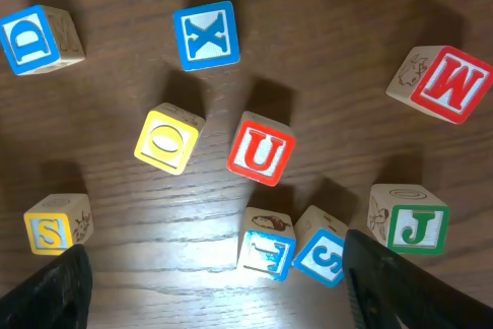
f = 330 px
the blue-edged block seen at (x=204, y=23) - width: 0.031 m
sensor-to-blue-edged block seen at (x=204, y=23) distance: 0.163 m
